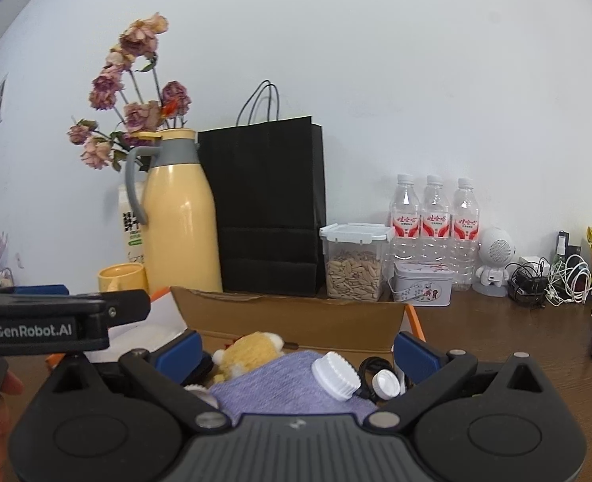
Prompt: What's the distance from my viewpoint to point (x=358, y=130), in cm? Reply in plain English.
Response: Seen from the camera, point (x=358, y=130) lies at a depth of 57.4 cm.

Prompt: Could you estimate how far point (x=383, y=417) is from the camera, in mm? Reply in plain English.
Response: Point (x=383, y=417) appears at a camera distance of 54 mm.

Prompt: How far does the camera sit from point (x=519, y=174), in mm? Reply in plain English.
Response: Looking through the camera, point (x=519, y=174) is about 494 mm away.

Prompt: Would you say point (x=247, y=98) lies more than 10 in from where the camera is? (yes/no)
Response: yes

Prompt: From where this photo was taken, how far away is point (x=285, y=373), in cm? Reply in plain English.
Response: In this image, the depth of point (x=285, y=373) is roughly 19.9 cm.

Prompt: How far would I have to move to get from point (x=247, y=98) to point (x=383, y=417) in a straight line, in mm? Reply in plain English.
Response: Point (x=247, y=98) and point (x=383, y=417) sit about 685 mm from each other.

